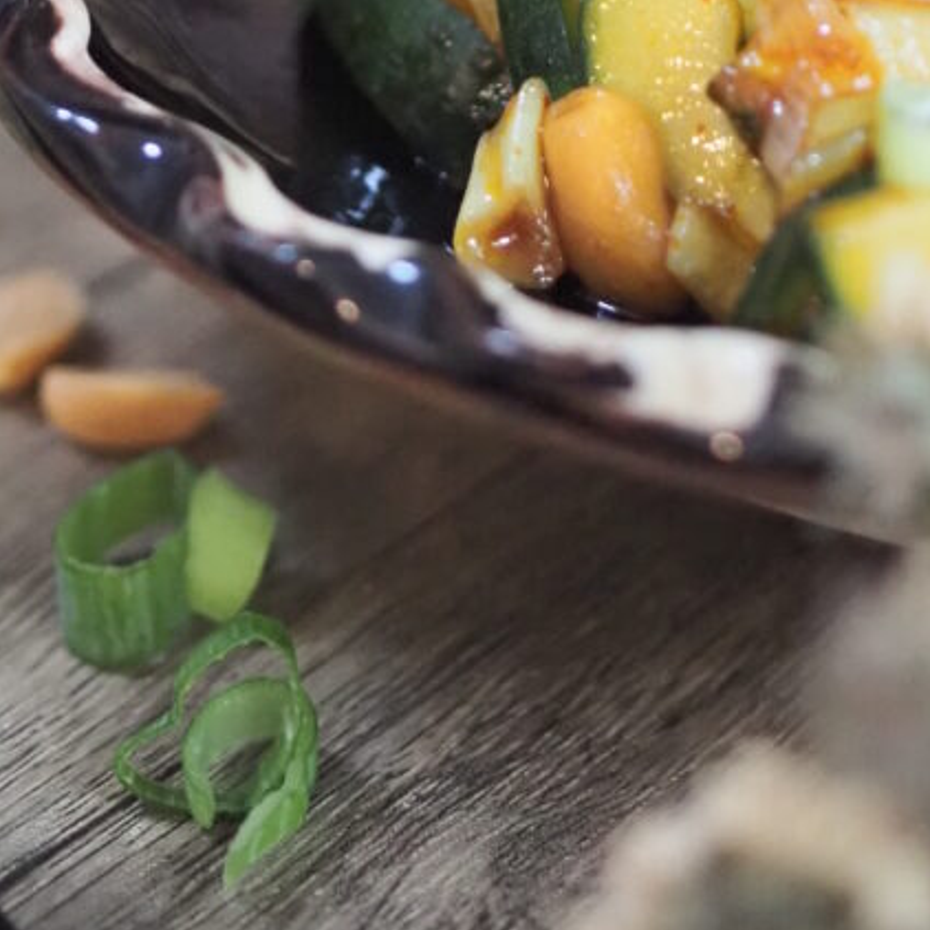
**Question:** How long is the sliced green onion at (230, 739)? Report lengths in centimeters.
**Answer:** Somewhere around 1.9 cm.

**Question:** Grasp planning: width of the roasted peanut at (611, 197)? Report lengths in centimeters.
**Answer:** 0.7 cm or so.

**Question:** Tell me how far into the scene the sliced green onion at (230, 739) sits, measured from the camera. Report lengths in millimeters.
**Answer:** About 287 mm from the camera.

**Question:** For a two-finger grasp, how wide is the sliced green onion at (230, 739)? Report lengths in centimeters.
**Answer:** Around 1.3 cm, I'd say.

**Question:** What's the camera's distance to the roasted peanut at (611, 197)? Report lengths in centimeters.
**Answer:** Depth: 27.8 cm.

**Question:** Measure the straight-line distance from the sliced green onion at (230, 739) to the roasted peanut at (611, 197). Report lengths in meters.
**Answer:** About 0.046 m.

